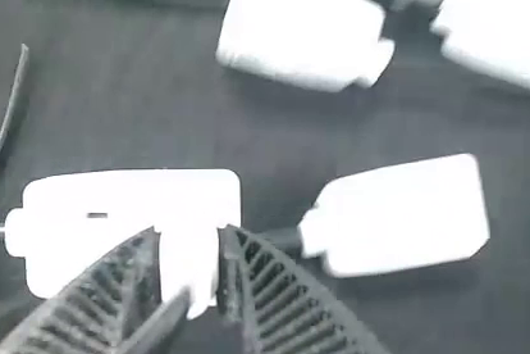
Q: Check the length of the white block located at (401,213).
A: 2.3 in
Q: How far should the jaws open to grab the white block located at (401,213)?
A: 1.3 in
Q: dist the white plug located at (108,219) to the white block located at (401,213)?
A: 3.9 in
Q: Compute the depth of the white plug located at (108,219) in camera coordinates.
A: 5.4 in
